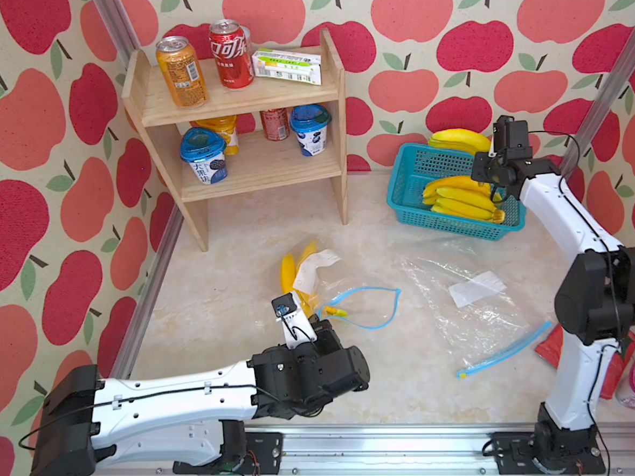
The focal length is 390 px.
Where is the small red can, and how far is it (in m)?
(275, 123), 0.962 m
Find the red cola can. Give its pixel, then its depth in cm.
(234, 63), 74.8 cm
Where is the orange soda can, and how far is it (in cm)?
(179, 59), 66.8 cm
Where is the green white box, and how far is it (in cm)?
(273, 65), 78.3 cm
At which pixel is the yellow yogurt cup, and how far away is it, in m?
(225, 126), 0.905 m
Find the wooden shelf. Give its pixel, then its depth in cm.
(260, 166), 97.4 cm
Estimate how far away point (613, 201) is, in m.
1.01
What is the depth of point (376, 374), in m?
0.86
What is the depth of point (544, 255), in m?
1.05
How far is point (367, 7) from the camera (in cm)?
90.3
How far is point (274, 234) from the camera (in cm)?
109.4
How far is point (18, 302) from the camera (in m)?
0.64
